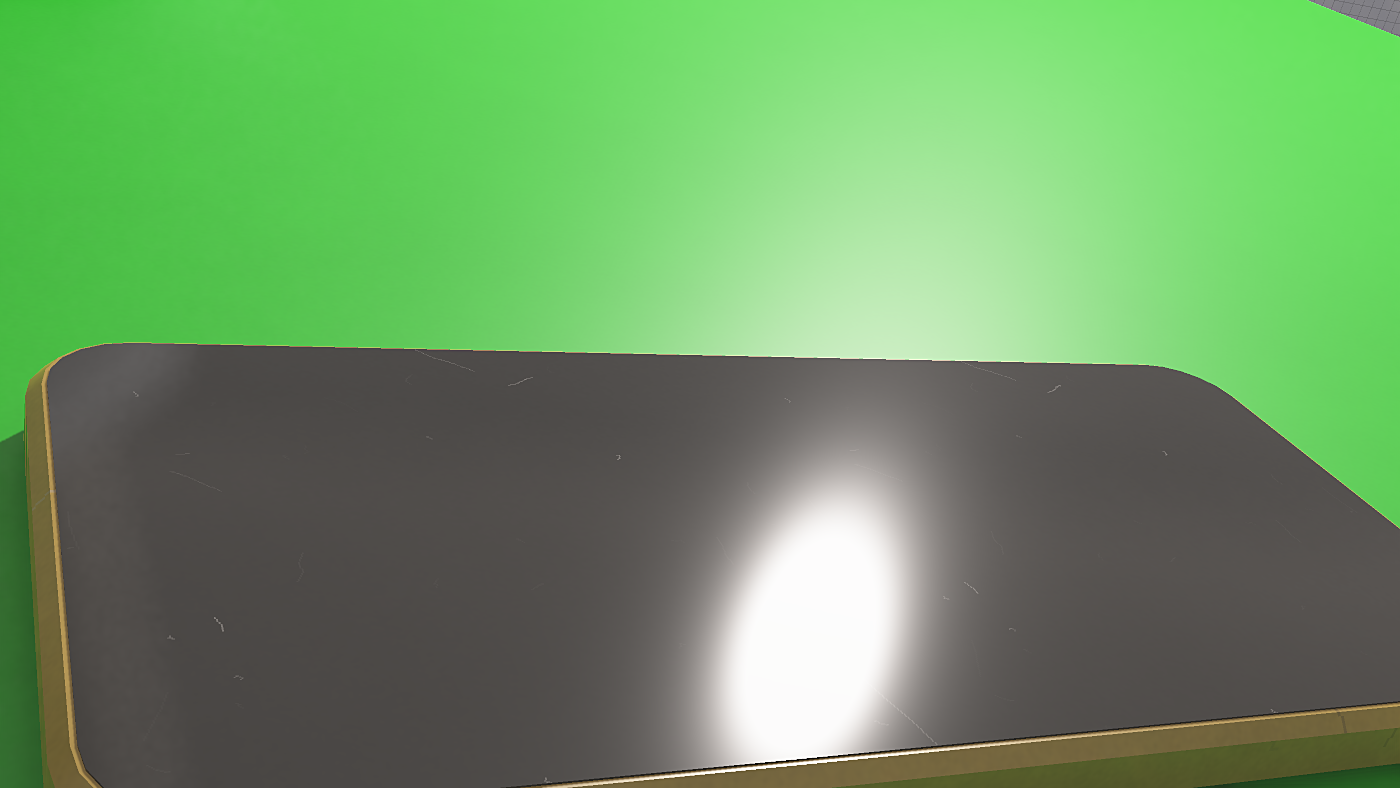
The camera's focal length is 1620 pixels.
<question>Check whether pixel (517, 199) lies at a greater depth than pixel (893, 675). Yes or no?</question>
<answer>yes</answer>
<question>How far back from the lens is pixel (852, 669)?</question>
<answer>~14.9 centimeters</answer>
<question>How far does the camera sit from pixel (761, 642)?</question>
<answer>~15.0 centimeters</answer>
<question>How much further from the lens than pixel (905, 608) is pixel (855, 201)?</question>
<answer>~13.4 centimeters</answer>
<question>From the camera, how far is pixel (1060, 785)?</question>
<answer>~14.8 centimeters</answer>
